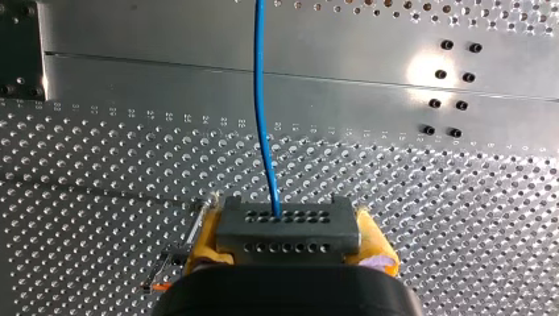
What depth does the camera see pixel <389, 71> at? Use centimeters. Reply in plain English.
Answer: Roughly 42.2 centimetres.
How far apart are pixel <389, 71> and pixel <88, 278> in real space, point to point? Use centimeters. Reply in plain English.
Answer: Roughly 43.4 centimetres.
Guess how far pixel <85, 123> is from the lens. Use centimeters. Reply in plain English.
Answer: Depth: 43.5 centimetres.
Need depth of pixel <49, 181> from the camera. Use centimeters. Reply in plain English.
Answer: Approximately 45.7 centimetres.
